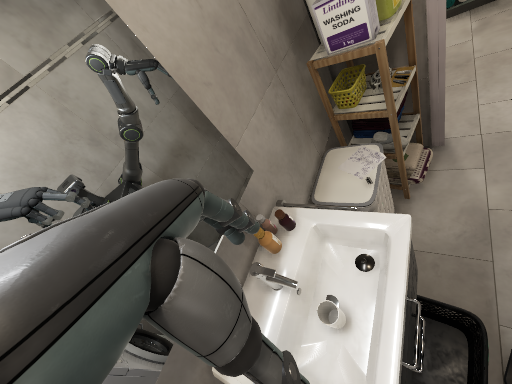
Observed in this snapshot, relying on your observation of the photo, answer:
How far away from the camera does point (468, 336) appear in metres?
1.017

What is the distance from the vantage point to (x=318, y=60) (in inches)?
41.04

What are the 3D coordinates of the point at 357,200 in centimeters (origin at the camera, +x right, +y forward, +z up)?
(49.1, 107.7, -4.1)

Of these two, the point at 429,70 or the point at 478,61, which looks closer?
the point at 429,70

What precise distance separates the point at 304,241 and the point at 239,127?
486mm

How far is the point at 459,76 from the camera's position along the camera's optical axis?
6.189 feet

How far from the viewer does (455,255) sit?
123.9cm

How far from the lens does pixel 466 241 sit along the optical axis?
124.8cm

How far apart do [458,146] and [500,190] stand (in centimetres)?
41.1

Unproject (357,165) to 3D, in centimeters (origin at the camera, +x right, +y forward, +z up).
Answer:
(54.3, 119.2, 14.2)

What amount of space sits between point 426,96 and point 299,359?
63.71 inches

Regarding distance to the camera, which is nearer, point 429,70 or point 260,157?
point 260,157

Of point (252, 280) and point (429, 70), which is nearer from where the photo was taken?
point (252, 280)

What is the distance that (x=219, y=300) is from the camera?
0.284ft

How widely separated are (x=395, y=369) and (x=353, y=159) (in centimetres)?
95.3

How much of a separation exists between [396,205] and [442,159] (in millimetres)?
462

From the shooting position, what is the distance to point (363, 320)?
0.666 metres

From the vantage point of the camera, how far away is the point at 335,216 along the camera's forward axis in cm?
80.6

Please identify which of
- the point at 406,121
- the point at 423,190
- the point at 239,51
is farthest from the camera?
the point at 423,190

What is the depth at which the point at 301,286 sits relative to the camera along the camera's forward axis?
77.1cm

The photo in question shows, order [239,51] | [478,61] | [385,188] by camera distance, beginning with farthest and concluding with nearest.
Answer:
1. [478,61]
2. [385,188]
3. [239,51]

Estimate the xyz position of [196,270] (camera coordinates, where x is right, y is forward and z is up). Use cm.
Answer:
(-2.2, 8.3, -2.9)

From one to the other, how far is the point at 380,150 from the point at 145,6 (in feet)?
3.750
